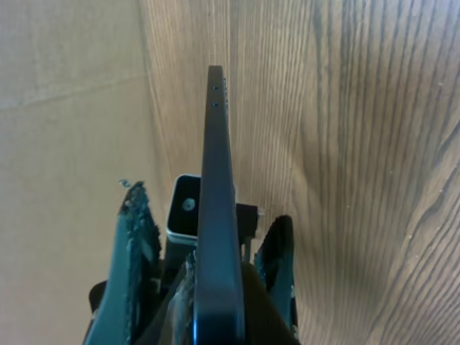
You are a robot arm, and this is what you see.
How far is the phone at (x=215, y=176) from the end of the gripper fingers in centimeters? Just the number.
3
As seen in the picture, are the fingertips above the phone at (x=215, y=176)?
no
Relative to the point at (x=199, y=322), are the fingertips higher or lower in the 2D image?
higher
